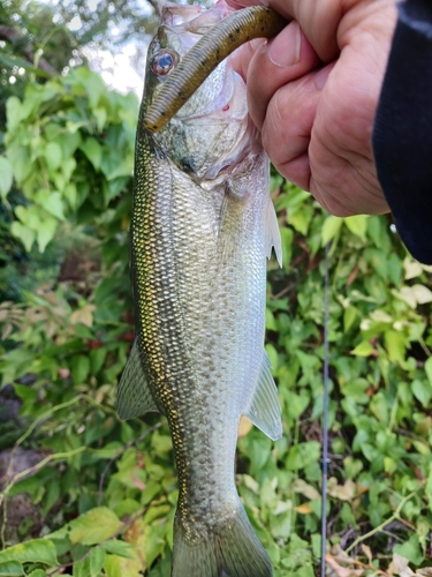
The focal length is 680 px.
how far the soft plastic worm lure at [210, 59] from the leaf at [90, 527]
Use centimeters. 30.4
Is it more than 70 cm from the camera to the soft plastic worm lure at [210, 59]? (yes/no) no
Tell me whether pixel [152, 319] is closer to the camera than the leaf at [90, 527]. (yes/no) yes
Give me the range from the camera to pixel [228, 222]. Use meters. 0.347
